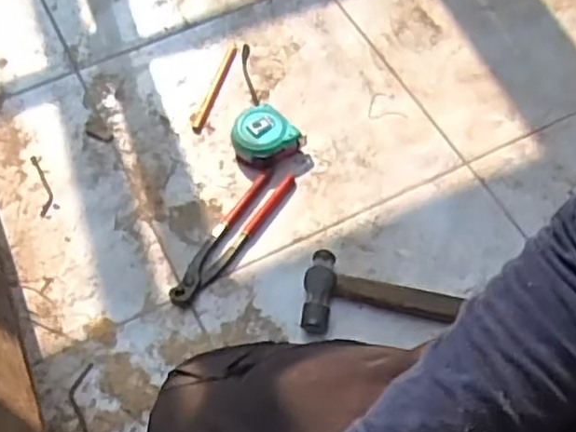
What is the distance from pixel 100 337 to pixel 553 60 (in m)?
0.716

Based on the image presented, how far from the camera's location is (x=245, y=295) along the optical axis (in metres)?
0.845

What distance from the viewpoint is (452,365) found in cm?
36.3

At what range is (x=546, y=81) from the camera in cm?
100.2

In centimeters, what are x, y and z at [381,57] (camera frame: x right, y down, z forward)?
(13.6, -23.0, 103.7)

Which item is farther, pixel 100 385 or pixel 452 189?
pixel 452 189

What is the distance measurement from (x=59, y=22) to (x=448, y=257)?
2.235 feet

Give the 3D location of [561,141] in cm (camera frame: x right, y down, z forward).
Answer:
(36.5, -10.0, 95.8)

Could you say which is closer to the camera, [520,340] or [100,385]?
[520,340]

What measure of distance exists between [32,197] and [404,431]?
707 mm

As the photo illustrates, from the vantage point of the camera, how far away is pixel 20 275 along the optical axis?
86.2cm

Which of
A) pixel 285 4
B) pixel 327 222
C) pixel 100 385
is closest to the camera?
pixel 100 385

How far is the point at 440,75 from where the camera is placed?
1.022m

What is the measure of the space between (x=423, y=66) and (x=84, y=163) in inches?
19.52

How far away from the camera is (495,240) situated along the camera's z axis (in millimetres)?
878

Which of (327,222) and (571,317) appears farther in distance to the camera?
(327,222)

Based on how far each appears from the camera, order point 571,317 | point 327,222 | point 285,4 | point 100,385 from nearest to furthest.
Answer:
point 571,317 < point 100,385 < point 327,222 < point 285,4

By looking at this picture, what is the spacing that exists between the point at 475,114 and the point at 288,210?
0.296 m

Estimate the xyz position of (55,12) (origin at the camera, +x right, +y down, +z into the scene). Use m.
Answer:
(-0.359, -0.314, 1.098)

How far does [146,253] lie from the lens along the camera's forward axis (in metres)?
0.879

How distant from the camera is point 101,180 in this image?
939mm

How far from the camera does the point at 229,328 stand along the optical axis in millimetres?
826

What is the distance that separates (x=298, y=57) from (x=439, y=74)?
0.204 metres
